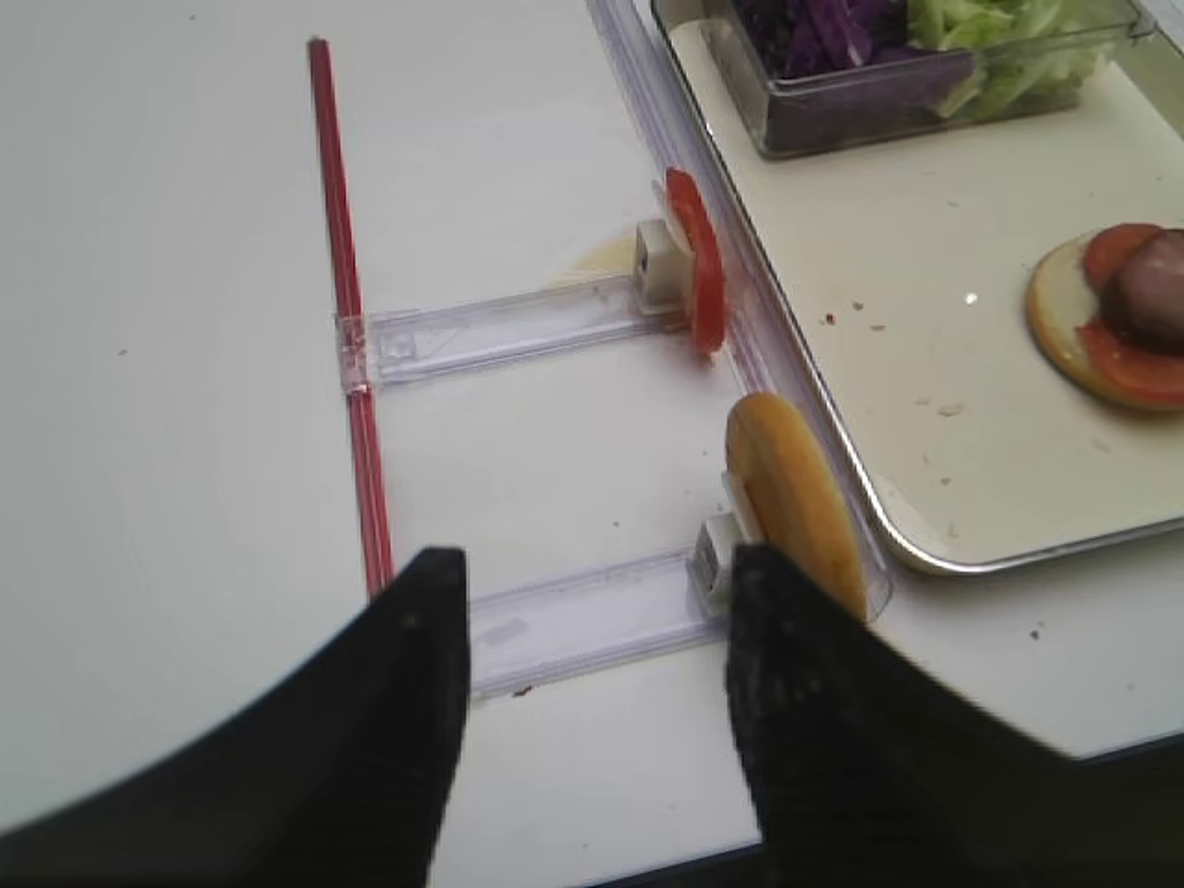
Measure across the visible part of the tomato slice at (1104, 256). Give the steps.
True size ≈ 3.1 cm
Edge pixels: (1086, 275), (1137, 224)
Size in the image = √((1137 - 1086)² + (275 - 224)²) = 72 px
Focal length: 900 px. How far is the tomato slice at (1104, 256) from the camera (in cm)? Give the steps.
Distance = focal length × true size / size in the image = 900 × 3.1 / 72 = 38.8 cm
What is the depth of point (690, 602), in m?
0.322
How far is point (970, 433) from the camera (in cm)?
35.8
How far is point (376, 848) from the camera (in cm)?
7.2
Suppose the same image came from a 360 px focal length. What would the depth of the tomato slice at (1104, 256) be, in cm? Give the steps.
Distance = focal length × true size / size in the image = 360 × 3.1 / 72 = 15.5 cm
